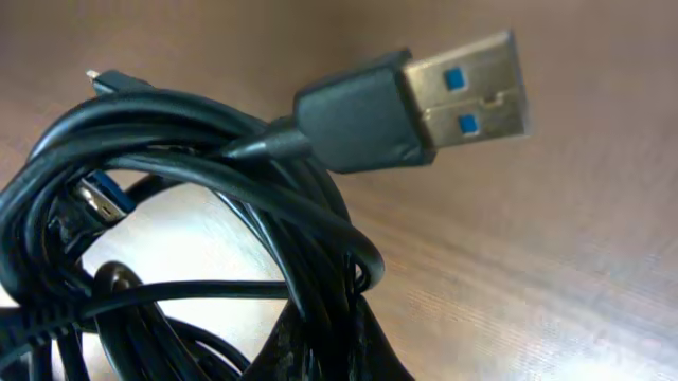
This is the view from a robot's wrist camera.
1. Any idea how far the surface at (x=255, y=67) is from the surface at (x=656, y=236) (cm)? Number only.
29.5
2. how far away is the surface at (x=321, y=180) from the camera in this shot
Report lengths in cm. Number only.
9.0
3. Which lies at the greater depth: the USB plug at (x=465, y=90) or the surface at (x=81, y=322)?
surface at (x=81, y=322)
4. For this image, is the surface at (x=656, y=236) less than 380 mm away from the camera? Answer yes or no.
yes
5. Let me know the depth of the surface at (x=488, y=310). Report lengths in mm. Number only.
222
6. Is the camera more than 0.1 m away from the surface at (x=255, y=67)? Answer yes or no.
yes
